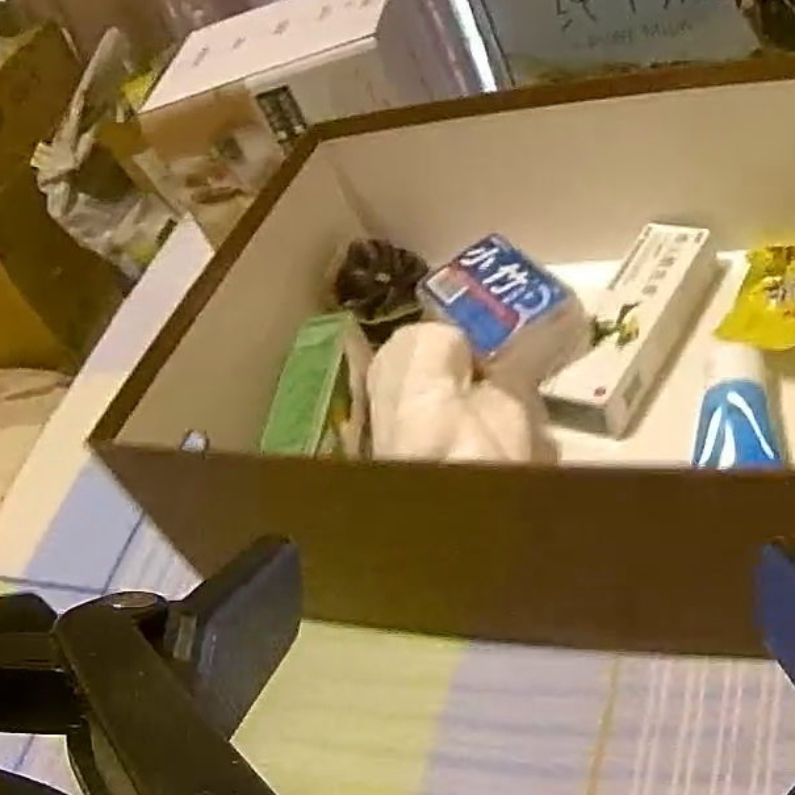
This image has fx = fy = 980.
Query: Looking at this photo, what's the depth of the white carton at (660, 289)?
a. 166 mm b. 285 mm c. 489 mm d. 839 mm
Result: c. 489 mm
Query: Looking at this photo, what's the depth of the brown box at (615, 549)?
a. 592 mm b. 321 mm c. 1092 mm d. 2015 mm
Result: b. 321 mm
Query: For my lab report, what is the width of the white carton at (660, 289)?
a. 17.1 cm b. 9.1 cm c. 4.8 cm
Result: c. 4.8 cm
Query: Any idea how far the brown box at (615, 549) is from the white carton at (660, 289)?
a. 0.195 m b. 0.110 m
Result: a. 0.195 m
